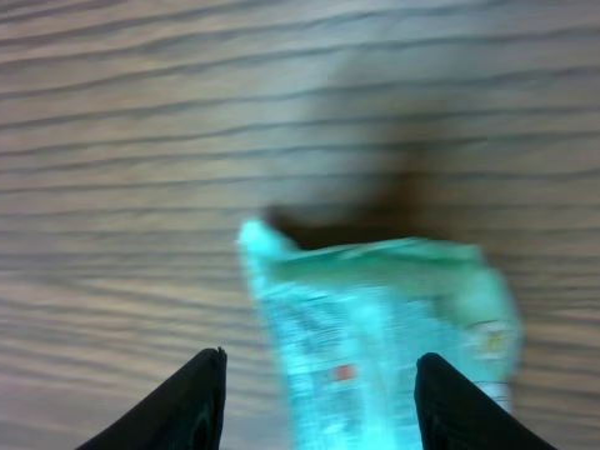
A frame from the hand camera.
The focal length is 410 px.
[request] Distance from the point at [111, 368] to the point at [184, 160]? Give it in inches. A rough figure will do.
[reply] Approx. 4 inches
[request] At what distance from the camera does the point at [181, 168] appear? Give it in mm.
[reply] Approx. 140 millimeters
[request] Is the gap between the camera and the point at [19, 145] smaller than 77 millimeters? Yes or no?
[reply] No
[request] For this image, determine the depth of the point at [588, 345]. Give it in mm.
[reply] Approx. 131 millimeters
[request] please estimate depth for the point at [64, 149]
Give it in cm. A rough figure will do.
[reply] Approx. 15 centimeters
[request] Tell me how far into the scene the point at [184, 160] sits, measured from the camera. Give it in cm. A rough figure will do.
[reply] Approx. 14 centimeters
